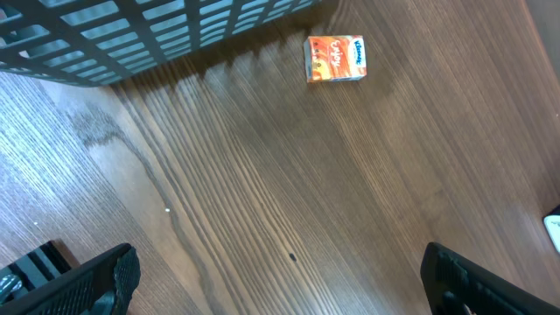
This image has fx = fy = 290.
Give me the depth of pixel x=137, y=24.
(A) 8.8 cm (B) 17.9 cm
B
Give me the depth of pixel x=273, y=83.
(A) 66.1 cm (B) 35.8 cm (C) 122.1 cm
B
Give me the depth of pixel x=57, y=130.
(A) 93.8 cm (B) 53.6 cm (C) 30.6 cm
C
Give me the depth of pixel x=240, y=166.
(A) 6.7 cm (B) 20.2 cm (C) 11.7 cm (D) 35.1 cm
D
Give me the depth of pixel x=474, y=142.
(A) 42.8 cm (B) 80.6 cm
A
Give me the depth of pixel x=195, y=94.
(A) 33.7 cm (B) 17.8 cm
A
